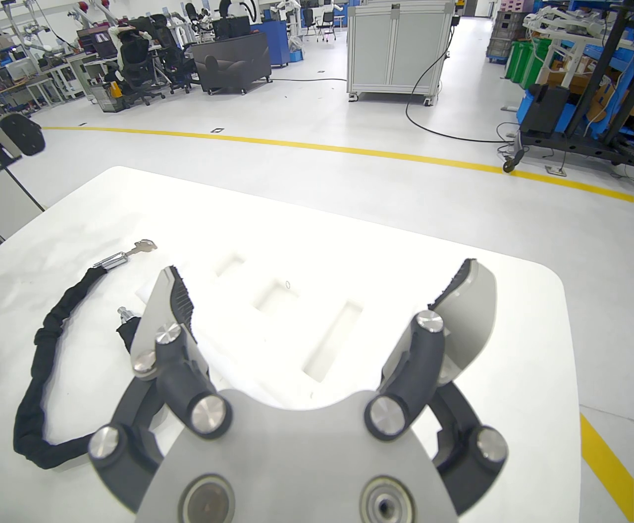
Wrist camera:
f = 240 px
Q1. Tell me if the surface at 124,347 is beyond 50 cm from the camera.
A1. no

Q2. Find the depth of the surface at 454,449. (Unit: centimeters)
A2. about 6.5 cm

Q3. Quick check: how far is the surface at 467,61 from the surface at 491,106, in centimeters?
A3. about 247.3 cm

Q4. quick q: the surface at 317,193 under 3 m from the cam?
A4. yes

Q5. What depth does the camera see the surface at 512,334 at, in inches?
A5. about 10.1 in

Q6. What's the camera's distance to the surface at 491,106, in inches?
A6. about 88.7 in

